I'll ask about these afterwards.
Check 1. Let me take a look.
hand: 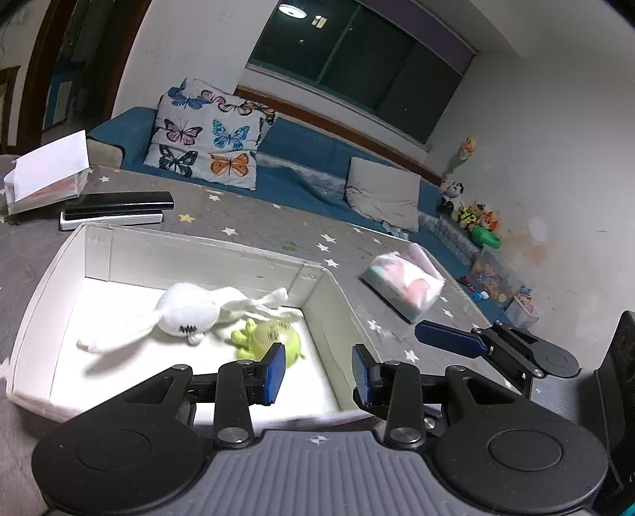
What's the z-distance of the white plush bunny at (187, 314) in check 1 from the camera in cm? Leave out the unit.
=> 23.9
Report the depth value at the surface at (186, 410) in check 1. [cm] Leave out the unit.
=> 7.4
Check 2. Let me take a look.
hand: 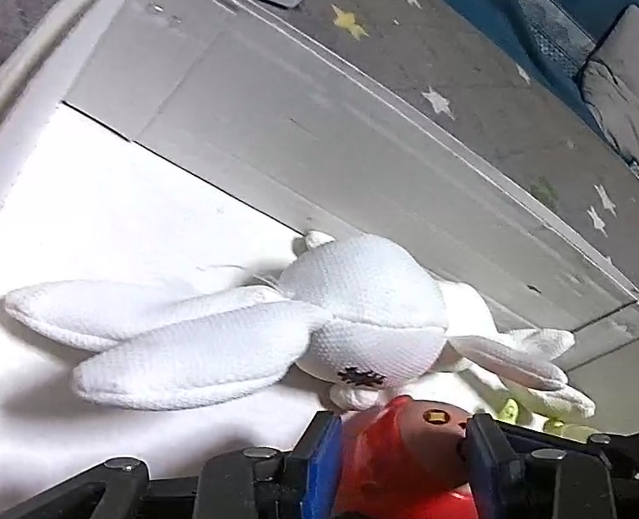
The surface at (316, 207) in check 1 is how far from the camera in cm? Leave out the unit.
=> 167.8
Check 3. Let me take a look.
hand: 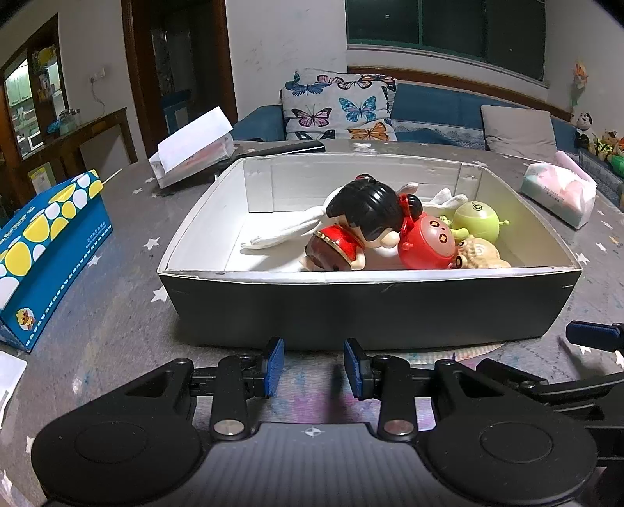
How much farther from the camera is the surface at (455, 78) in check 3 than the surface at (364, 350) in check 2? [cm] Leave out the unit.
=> 150.6
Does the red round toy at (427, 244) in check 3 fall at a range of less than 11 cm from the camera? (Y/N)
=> N
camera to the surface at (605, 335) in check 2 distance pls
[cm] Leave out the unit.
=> 28.1
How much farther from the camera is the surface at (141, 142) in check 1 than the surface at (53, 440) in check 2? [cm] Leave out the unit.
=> 95.2
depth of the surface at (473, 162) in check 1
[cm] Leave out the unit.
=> 230.4
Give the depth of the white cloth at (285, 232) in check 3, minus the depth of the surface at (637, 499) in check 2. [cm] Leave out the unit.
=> 14.3
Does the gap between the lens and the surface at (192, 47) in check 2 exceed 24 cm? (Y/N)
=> N
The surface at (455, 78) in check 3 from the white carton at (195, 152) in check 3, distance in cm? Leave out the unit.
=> 227.0
